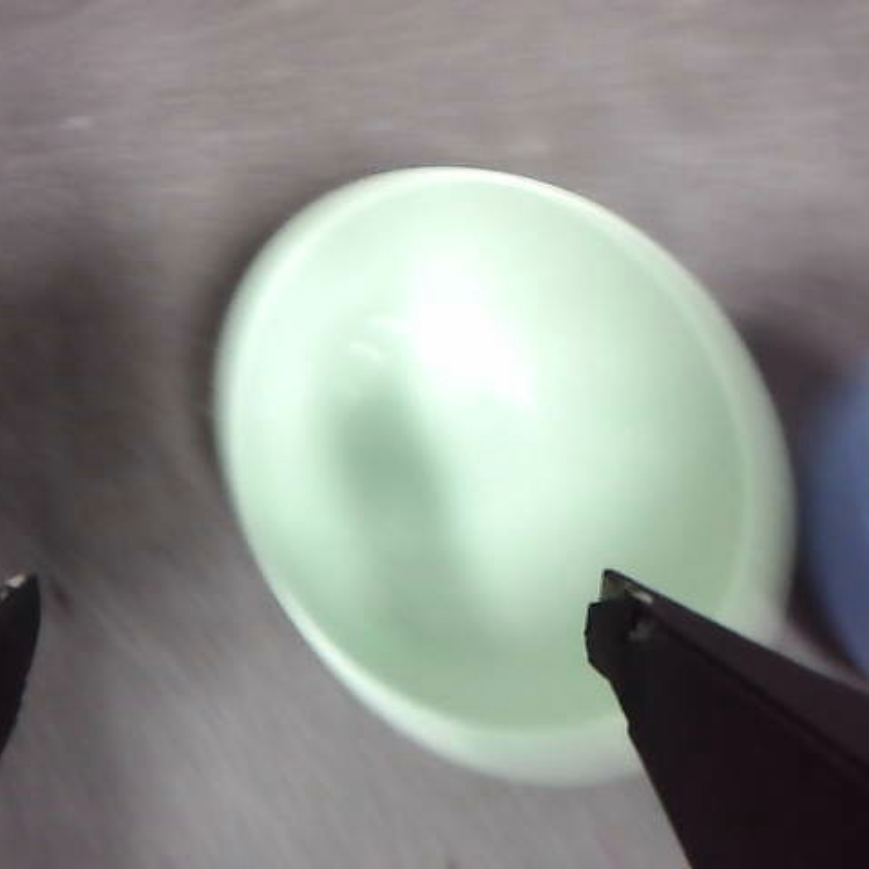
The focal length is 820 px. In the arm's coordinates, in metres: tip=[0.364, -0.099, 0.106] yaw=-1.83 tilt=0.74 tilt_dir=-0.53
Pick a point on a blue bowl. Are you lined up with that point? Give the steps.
Blue bowl: pixel (846, 451)
Where the gripper would land if lowered straight down: (233, 659)
Gap right in the image ≈ 0.171 m
Gap up in the image ≈ 0.057 m
Image right, in the arm's axes = (cos(yaw), sin(yaw)) = (cos(-1.83), sin(-1.83)) = (-0.256, -0.967)
Image up, in the arm's axes = (-sin(yaw), cos(yaw)) = (0.967, -0.256)
Move = gap right × image right + gap up × image up = 0.171 × (-0.256, -0.967) + 0.057 × (0.967, -0.256) = (0.011, -0.180) m
Target = tip + move = (0.364, -0.099) + (0.011, -0.180) = (0.375, -0.279) m
Length of the move = √(0.011² + (-0.180)²) = 0.180 m
Lined up (within 0.02 m)? 0.180 ≥ 0.02, so no
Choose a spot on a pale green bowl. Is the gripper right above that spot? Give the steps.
Pale green bowl: pixel (484, 399)
Where the gripper would land if lowered straight down: (233, 659)
Gap right in the image ≈ 0.075 m
Gap up in the image ≈ 0.079 m
Image right, in the arm's axes = (cos(yaw), sin(yaw)) = (cos(-1.83), sin(-1.83)) = (-0.256, -0.967)
Image up, in the arm's axes = (-sin(yaw), cos(yaw)) = (0.967, -0.256)
Move = gap right × image right + gap up × image up = 0.075 × (-0.256, -0.967) + 0.079 × (0.967, -0.256) = (0.057, -0.093) m
Target = tip + move = (0.364, -0.099) + (0.057, -0.093) = (0.421, -0.192) m
Length of the move = √(0.057² + (-0.093)²) = 0.109 m
Lined up (within 0.02 m)? 0.109 ≥ 0.02, so no
